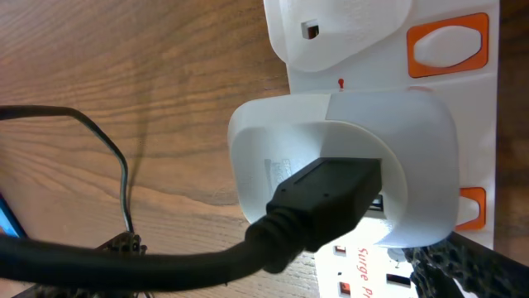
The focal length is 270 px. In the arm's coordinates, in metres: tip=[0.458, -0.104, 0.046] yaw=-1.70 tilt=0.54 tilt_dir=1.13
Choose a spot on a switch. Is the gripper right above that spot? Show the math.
Switch: at (450, 44)
Where the gripper would land: (316, 187)
Gap right in the picture: about 0.048 m
Gap up in the picture: about 0.068 m
Picture right, in the arm's axes = (cos(yaw), sin(yaw)) = (cos(-1.70), sin(-1.70)) = (-0.129, -0.992)
Picture up, in the arm's axes = (-sin(yaw), cos(yaw)) = (0.992, -0.129)
Move = gap right * picture right + gap up * picture up = 0.048 * (-0.129, -0.992) + 0.068 * (0.992, -0.129) = (0.061, -0.056) m
New position = tip + move = (0.458, -0.104) + (0.061, -0.056) = (0.519, -0.160) m
Distance to move = sqrt(0.061^2 + (-0.056)^2) = 0.083 m
Lined up (within 0.02 m)? 0.083 >= 0.02, so no
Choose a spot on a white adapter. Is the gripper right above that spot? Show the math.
White adapter: at (294, 128)
Where the gripper would land: (316, 187)
Gap right in the picture: about 0.012 m, after correcting for the viewing angle (in raw pixels, the point is left of the landing spot)
Gap up in the picture: about 0.045 m
Picture right, in the arm's axes = (cos(yaw), sin(yaw)) = (cos(-1.70), sin(-1.70)) = (-0.129, -0.992)
Picture up, in the arm's axes = (-sin(yaw), cos(yaw)) = (0.992, -0.129)
Move = gap right * picture right + gap up * picture up = 0.012 * (-0.129, -0.992) + 0.045 * (0.992, -0.129) = (0.043, -0.018) m
New position = tip + move = (0.458, -0.104) + (0.043, -0.018) = (0.501, -0.122) m
Distance to move = sqrt(0.043^2 + (-0.018)^2) = 0.047 m
Lined up (within 0.02 m)? 0.047 >= 0.02, so no
